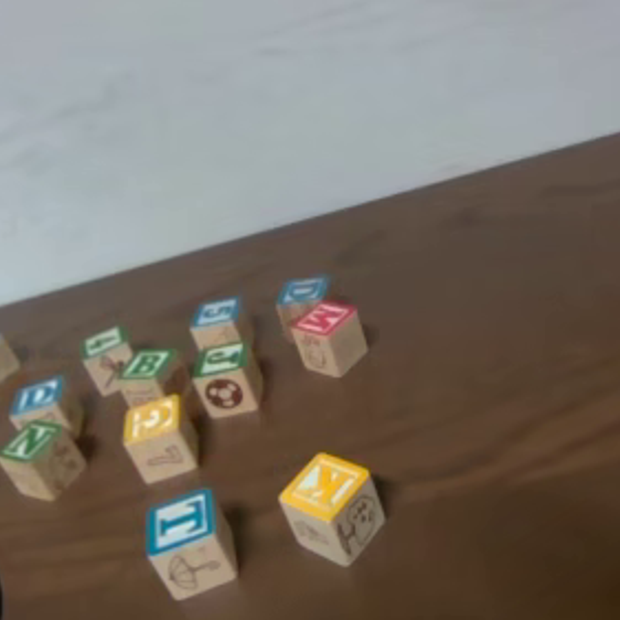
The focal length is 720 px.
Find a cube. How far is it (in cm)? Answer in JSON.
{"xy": [332, 506], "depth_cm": 29.1}
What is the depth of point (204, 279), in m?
0.576
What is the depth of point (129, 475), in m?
0.392
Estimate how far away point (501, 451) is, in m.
0.334
